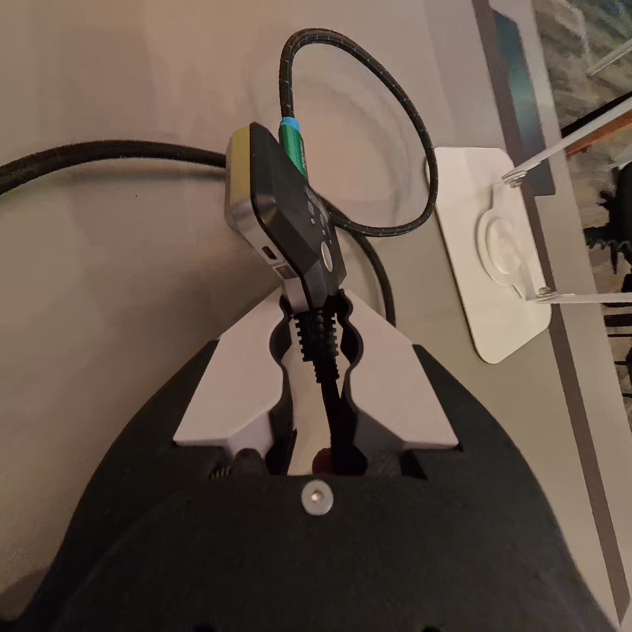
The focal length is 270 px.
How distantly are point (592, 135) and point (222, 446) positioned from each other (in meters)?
2.893

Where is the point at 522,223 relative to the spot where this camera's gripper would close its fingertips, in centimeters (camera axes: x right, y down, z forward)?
(25.2, -9.8, 17.2)

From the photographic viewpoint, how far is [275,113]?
7.38 inches

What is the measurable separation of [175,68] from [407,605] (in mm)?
245

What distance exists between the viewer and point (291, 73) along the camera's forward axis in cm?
16.1

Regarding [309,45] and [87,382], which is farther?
[309,45]

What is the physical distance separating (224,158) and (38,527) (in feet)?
0.649

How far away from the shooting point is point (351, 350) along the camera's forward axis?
104 millimetres

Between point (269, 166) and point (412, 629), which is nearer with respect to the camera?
point (412, 629)

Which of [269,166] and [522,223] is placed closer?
[269,166]

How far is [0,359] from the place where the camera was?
11.4 cm

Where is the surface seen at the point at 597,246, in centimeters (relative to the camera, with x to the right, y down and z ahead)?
(129.3, -32.2, 121.9)

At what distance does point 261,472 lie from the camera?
56mm

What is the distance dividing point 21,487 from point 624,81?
569.3cm

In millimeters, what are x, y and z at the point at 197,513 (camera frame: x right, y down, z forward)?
(-21, 35, 47)

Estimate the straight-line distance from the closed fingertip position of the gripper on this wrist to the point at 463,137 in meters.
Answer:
0.282

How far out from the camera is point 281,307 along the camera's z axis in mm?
117

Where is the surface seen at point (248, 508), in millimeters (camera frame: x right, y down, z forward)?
(-12, 35, 48)

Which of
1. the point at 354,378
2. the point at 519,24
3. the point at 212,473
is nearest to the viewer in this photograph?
the point at 212,473

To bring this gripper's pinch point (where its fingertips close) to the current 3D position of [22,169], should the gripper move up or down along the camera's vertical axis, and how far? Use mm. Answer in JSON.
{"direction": "up", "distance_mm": 47}

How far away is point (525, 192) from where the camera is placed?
1.144ft

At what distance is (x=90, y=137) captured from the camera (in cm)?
13.6

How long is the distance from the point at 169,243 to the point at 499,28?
521 millimetres

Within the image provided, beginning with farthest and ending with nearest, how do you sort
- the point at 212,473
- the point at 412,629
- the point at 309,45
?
the point at 309,45, the point at 212,473, the point at 412,629

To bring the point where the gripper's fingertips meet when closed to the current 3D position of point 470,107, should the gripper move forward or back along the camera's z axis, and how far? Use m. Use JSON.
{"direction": "forward", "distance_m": 0.154}

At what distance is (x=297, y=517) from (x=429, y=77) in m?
0.383

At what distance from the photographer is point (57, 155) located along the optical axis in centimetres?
11.8
